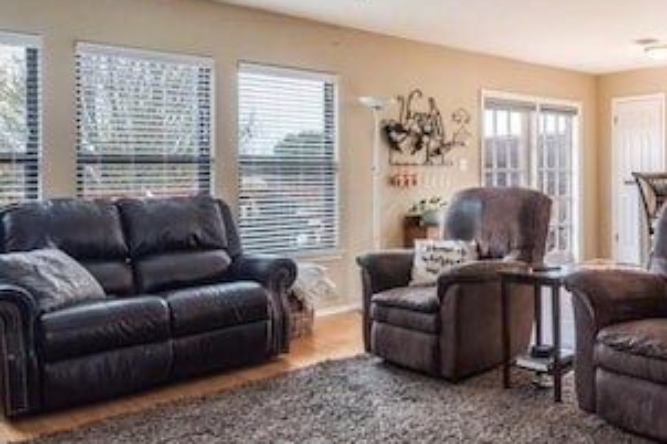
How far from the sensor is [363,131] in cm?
586

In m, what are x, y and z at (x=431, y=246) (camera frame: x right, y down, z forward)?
(0.63, 0.15, 4.18)

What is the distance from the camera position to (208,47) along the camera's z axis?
5049 millimetres

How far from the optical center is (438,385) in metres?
3.64

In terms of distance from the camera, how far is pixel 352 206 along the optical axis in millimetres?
5833

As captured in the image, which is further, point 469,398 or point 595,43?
point 595,43

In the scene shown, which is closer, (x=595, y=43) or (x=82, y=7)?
(x=82, y=7)

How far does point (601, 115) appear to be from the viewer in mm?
7845

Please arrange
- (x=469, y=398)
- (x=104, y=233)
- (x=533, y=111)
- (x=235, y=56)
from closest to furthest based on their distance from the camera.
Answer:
(x=469, y=398) < (x=104, y=233) < (x=235, y=56) < (x=533, y=111)

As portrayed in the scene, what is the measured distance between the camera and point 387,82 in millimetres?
5992

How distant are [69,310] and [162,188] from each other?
143cm

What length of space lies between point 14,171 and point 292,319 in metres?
1.95

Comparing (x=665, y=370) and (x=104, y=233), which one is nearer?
(x=665, y=370)

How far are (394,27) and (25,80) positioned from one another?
277 centimetres

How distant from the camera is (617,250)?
7.83 m

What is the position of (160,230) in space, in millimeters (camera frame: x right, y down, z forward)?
(-1041, 37, 4470)

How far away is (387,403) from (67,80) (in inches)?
113

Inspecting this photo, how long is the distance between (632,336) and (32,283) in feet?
9.62

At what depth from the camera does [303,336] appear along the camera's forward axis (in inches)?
195

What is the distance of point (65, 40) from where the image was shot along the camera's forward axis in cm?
451

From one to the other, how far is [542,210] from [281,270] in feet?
5.50

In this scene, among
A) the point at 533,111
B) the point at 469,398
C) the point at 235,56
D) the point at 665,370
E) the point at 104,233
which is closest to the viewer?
the point at 665,370

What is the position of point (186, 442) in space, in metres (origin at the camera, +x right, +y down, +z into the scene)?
(-0.59, 0.93, 3.13)
